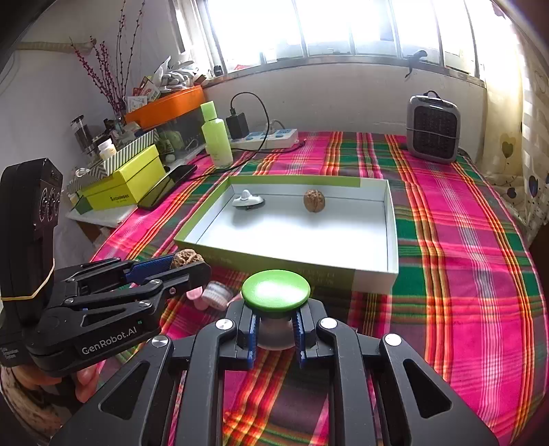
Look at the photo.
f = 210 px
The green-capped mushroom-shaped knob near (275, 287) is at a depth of ten centimetres.
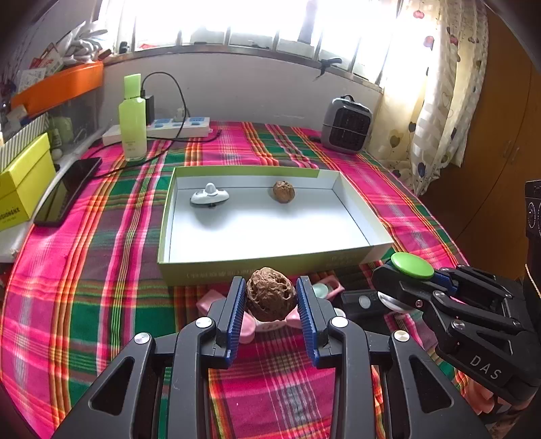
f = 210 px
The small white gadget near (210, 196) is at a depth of twenty-two centimetres.
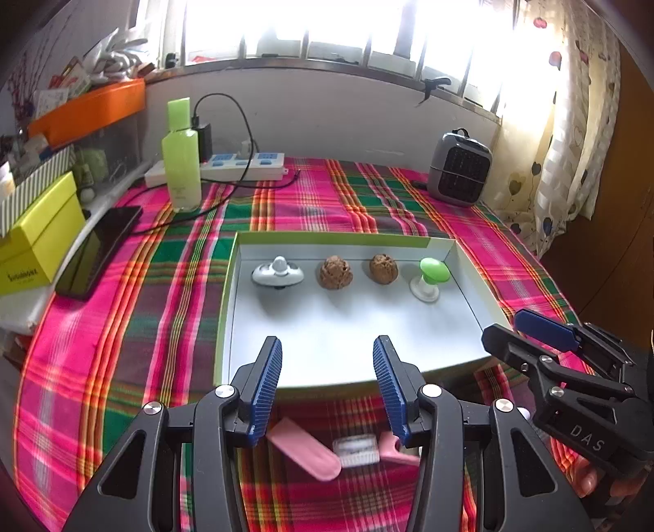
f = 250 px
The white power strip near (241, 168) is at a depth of thirty-six centimetres.
